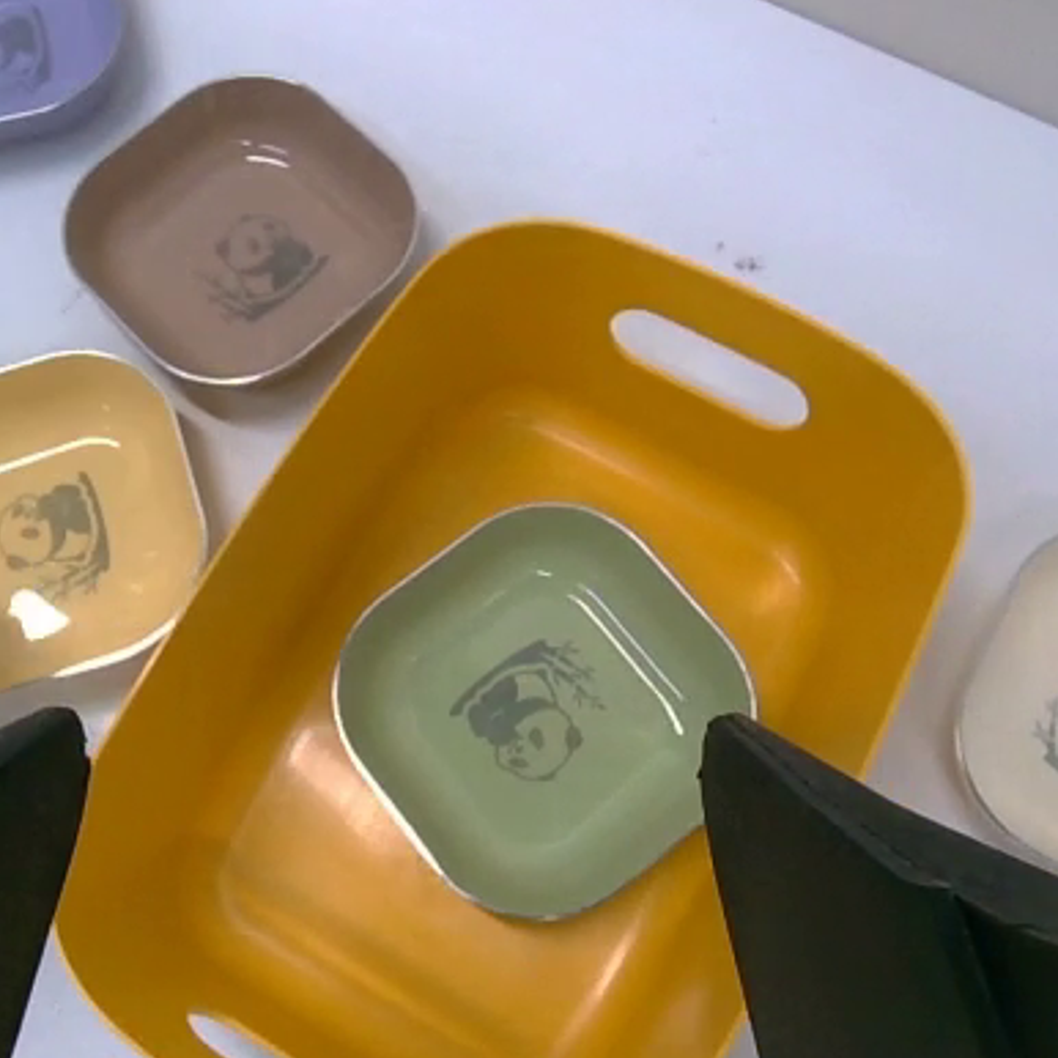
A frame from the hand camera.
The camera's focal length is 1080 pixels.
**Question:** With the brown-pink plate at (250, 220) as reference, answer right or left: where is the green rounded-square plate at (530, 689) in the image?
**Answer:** right

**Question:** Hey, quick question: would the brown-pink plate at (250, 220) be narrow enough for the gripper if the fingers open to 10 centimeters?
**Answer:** nope

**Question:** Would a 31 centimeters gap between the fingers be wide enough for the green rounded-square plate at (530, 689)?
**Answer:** yep

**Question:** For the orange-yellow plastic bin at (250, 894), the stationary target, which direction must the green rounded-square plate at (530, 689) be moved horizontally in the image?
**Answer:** left

